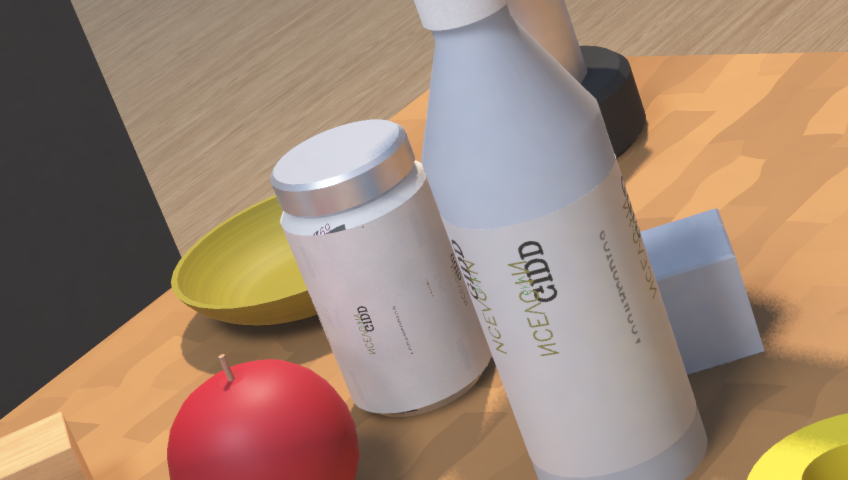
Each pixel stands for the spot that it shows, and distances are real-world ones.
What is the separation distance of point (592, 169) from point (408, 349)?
6.24 inches

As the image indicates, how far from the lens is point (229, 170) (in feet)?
11.807

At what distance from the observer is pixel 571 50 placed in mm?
977

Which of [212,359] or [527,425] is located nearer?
[527,425]

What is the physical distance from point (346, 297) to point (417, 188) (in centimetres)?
5.0

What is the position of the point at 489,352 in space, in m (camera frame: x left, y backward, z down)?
(-0.026, -0.831, 0.045)

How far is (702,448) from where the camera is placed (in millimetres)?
726

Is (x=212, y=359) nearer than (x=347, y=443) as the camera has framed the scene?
No

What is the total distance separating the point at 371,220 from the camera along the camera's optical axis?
781 mm

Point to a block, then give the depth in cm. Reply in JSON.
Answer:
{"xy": [702, 291], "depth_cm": 76.4}

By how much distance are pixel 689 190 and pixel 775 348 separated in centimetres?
16.0

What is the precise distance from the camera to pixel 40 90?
1385 mm

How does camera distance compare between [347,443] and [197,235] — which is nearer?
[347,443]

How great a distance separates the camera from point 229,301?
0.964 m

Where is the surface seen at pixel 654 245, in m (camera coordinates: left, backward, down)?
(-0.087, -0.785, 0.002)

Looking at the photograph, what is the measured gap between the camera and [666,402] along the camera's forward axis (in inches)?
27.85

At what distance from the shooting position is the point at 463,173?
66.7 cm

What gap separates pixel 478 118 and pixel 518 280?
0.056 m
